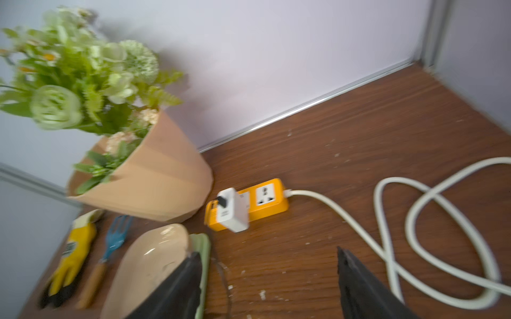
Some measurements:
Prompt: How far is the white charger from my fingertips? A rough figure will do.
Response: I'd put it at 7 inches.

